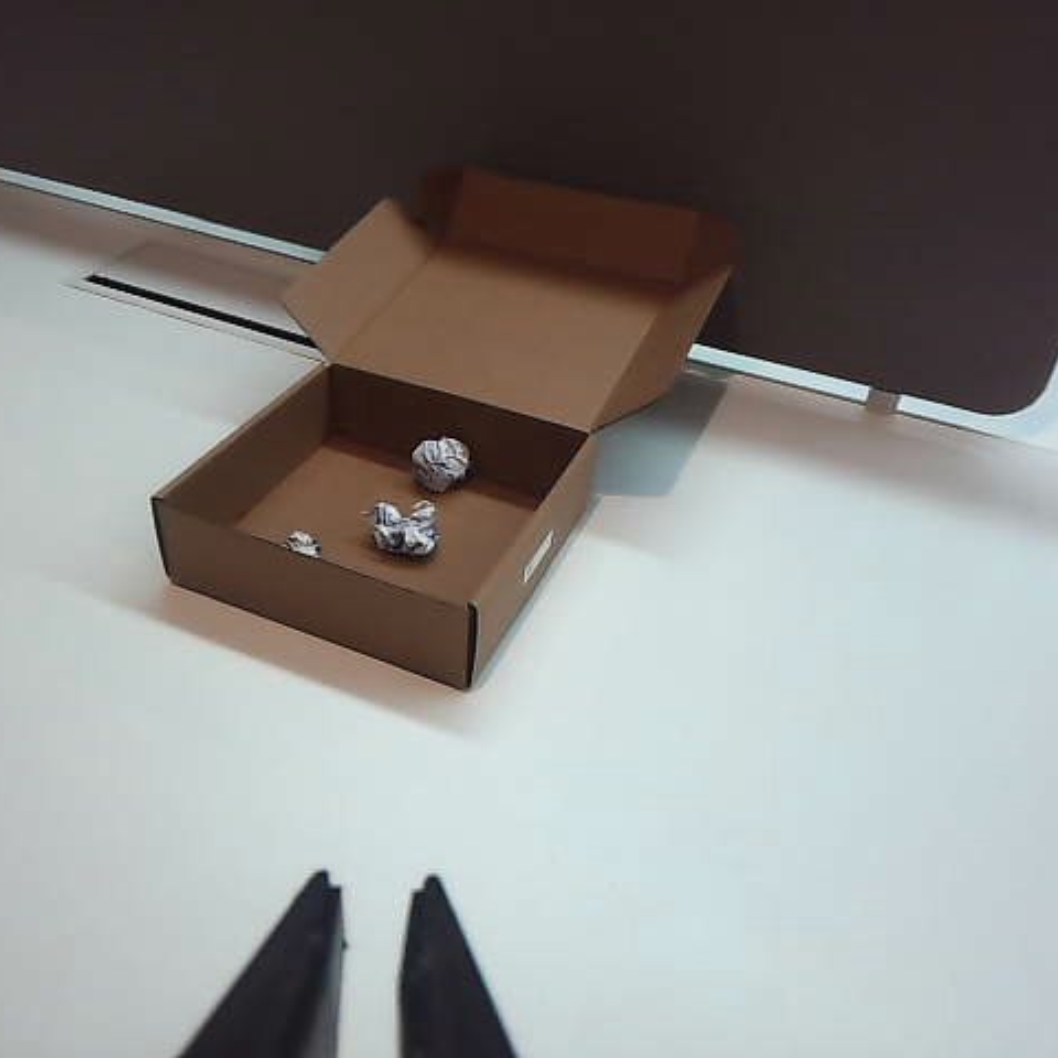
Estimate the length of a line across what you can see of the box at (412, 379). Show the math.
True size ~ 25.9 cm
Edges: (284, 296), (590, 494)
Size in the image = sqrt((590 - 284)**2 + (494 - 296)**2) = 364 px
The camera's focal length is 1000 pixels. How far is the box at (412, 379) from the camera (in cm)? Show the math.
Distance from the camera = focal length * true size / size in the image = 1000 * 25.9 / 364 = 71.2 cm
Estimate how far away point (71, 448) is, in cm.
71.4
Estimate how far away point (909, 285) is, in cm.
72.0
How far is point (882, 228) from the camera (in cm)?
70.5
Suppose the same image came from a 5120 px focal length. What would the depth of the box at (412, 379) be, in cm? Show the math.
Distance from the camera = focal length * true size / size in the image = 5120 * 25.9 / 364 = 364.3 cm
